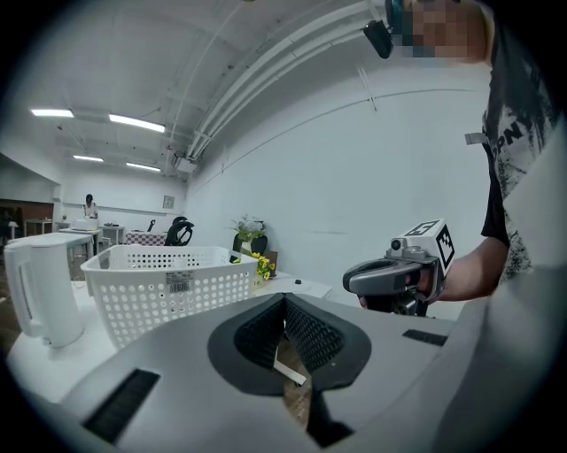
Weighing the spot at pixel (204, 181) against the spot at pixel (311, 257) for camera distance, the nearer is the spot at pixel (311, 257).
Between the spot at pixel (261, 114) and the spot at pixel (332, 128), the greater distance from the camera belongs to the spot at pixel (261, 114).
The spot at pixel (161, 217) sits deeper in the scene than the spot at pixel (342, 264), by 3.78 m.
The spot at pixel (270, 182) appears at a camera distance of 1.41 m.
